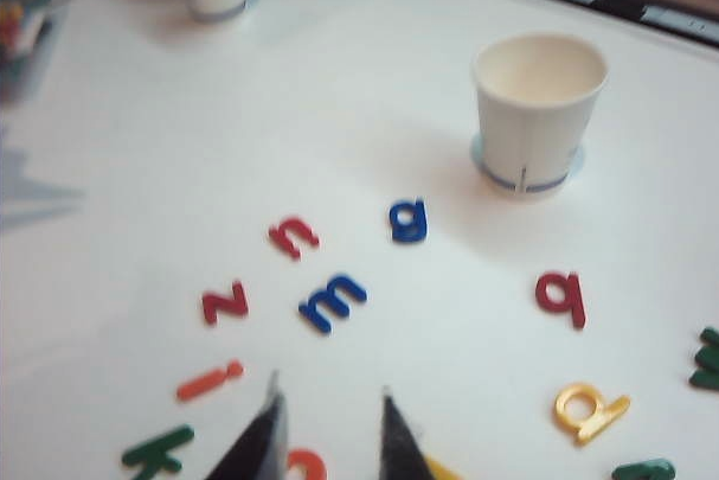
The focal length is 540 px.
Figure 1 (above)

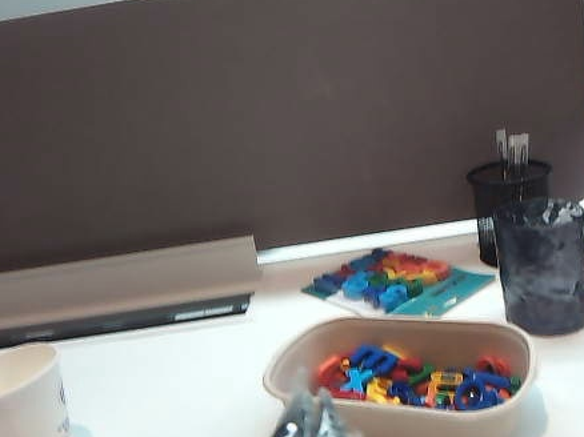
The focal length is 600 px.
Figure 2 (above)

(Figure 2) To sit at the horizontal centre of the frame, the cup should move right.
